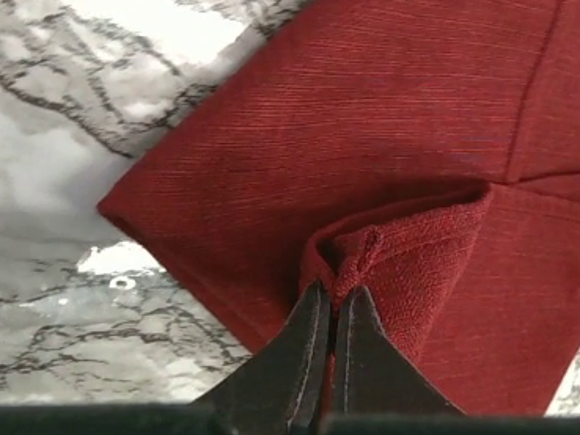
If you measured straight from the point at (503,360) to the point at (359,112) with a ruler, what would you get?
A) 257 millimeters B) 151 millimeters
B

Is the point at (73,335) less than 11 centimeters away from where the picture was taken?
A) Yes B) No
B

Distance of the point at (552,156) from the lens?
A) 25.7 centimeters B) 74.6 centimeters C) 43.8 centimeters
A

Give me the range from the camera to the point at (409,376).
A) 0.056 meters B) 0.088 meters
B

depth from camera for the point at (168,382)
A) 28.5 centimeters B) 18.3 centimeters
B

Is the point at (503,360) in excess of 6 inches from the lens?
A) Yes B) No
A

